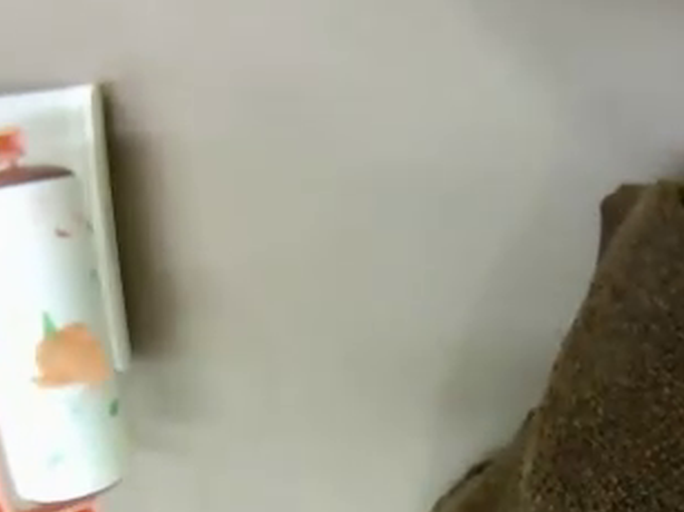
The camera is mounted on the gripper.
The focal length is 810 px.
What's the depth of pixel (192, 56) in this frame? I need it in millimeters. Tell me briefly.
Pixel (192, 56) has a depth from the camera of 271 mm.
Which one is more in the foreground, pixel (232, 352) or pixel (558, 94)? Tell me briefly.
Comparing pixel (232, 352) and pixel (558, 94), the smaller distance from the camera belongs to pixel (558, 94).
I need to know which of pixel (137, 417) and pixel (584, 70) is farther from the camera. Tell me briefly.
For pixel (137, 417) versus pixel (584, 70), the deeper object is pixel (137, 417).
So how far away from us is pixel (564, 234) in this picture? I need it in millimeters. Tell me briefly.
Measured from the camera, pixel (564, 234) is 227 mm away.
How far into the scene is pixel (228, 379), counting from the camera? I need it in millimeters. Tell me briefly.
The distance between the lens and pixel (228, 379) is 289 mm.
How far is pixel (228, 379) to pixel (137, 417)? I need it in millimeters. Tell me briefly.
The direct distance between pixel (228, 379) and pixel (137, 417) works out to 51 mm.
